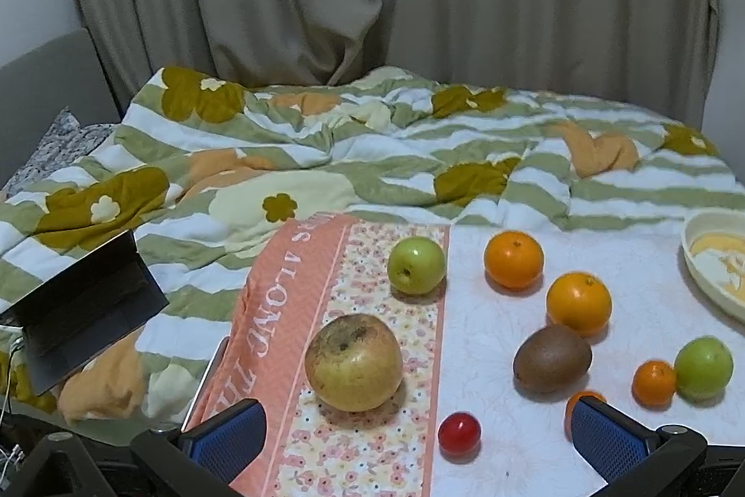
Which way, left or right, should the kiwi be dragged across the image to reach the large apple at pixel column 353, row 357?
Left
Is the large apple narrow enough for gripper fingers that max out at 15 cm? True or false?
True
